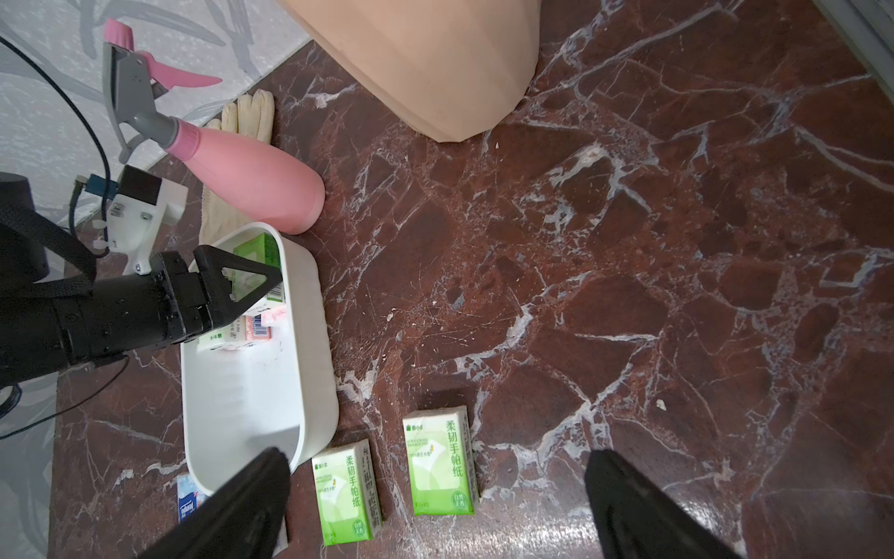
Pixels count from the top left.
how far is the pink spray bottle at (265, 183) away from the gripper tips
(Unit: centimeters)
32.9 centimetres.

How far away along the pointing direction is the green packet at (436, 429) from the gripper fingertips? (Unit: centimeters)
12.5 centimetres.

